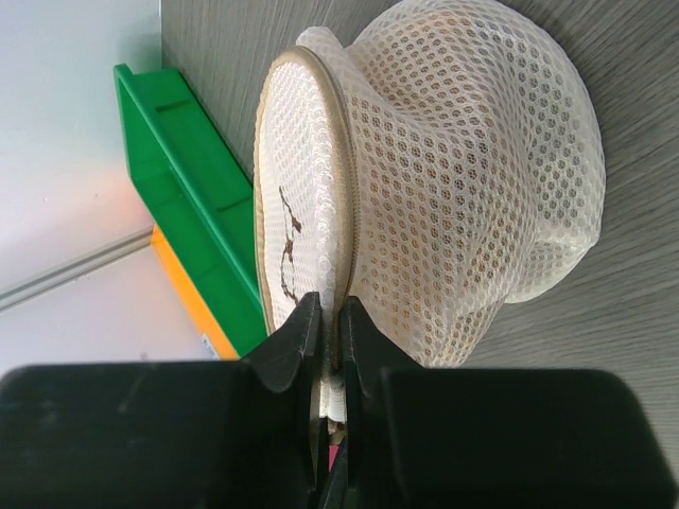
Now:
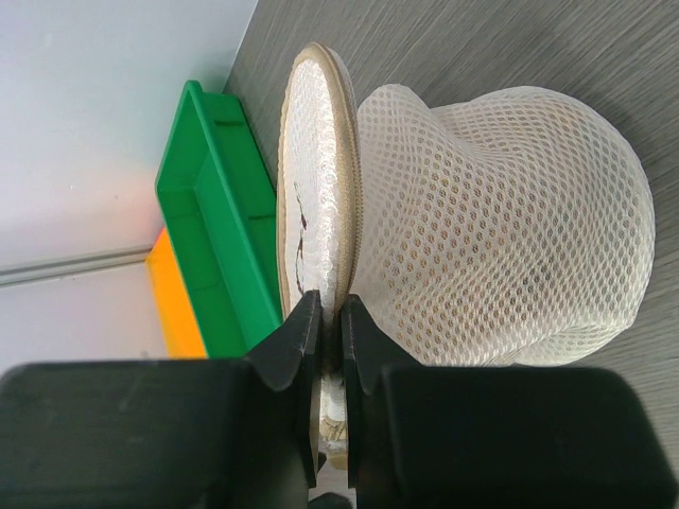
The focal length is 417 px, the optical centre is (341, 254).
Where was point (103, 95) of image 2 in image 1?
[31, 106]
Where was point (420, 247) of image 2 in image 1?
hidden
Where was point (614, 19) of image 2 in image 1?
out of view
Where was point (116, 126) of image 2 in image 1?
[61, 132]
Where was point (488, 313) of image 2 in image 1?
hidden
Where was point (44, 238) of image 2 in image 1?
[42, 250]
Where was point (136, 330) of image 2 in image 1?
[161, 312]
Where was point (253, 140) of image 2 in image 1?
[205, 117]
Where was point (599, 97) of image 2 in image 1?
[576, 44]
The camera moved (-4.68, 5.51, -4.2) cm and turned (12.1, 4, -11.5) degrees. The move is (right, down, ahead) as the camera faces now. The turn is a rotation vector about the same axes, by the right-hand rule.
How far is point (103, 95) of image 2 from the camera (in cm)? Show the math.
Match in image 1: (31, 106)
Lens distortion: small
With the camera's turn undone = (31, 106) rotated by (-12.1, -4, 11.5) degrees = (34, 134)
Disparity in x = 34 - 103 = -69 px
Pixels from centre = 34 - 341 = -307 px
Depth = (focal length * move right - pixels from centre * move ahead) / disparity = (417 * (-4.68) - (-307) * (-4.2)) / (-69) = (-1951.56 - 1289.4) / (-69) = -3240.96 / (-69) = 47.0 cm
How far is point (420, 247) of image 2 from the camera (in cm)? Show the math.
Match in image 1: hidden, so can't triangulate
Depth by eye: about 16.0 cm
